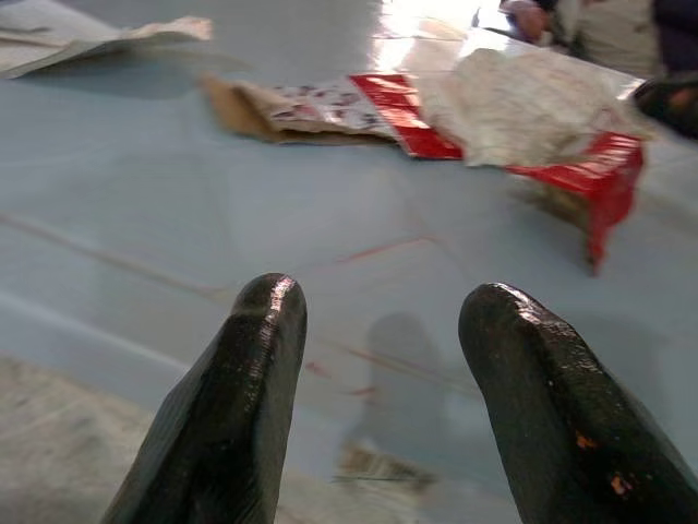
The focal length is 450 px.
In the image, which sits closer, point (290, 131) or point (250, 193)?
point (250, 193)

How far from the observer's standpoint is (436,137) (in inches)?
11.96

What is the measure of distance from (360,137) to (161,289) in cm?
17.1

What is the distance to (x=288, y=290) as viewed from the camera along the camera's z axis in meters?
0.092

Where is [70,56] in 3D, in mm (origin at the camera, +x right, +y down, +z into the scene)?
(-166, -119, 259)

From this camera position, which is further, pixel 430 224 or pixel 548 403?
pixel 430 224

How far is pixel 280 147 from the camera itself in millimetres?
255

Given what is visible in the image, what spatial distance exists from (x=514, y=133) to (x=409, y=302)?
18.4 cm

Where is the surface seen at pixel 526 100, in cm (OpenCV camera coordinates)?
(12.0, -11.0, 30.7)

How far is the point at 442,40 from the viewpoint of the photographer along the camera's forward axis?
0.574 m

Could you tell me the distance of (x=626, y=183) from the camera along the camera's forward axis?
257 millimetres

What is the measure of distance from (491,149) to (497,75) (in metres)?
0.056

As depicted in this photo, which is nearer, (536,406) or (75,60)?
(536,406)

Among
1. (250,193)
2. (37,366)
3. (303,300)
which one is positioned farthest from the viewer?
(250,193)

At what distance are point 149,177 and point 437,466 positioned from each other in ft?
0.575

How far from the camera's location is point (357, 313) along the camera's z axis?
17.1 cm

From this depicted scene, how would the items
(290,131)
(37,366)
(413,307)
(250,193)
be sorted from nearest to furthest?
(37,366) → (413,307) → (250,193) → (290,131)

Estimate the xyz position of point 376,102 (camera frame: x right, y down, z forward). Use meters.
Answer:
(0.017, -0.112, 0.316)

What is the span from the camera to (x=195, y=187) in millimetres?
211

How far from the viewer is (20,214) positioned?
0.173 meters

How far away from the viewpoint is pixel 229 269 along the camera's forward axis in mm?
175

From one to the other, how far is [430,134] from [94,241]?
21.7cm
